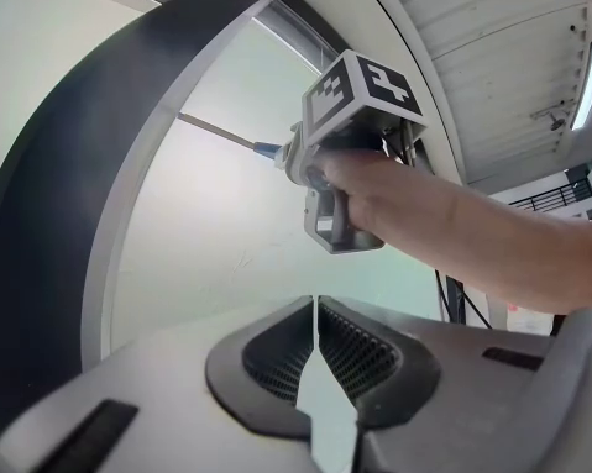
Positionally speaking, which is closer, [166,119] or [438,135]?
[166,119]

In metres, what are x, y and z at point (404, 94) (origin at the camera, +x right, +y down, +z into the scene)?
(0.081, -0.106, 0.102)

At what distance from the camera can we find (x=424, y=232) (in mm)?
110

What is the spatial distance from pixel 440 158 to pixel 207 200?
237.8cm

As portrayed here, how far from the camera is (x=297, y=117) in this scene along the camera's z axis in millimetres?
405

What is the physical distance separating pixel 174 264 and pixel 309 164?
19.5cm

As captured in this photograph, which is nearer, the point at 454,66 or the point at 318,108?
the point at 318,108

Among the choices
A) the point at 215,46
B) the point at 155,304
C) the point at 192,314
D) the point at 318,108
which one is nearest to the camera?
the point at 318,108

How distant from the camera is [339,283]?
0.40 metres

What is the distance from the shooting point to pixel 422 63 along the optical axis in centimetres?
79.3

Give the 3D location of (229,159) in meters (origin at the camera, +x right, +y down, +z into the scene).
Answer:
(-0.109, -0.120, 0.276)

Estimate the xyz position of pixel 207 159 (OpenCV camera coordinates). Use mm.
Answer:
(-135, -110, 252)

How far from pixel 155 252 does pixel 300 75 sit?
0.61 meters

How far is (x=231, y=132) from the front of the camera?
0.28 meters

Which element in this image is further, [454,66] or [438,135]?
[438,135]

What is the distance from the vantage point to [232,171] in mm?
279

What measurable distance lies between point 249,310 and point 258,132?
309mm

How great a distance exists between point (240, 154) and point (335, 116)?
0.22 meters

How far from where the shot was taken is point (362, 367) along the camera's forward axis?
7.5 cm

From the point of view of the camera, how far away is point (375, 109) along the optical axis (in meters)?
0.10

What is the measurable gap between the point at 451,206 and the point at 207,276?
26.4 centimetres

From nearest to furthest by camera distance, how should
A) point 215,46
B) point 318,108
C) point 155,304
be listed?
1. point 318,108
2. point 155,304
3. point 215,46

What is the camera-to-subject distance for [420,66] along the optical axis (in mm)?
813
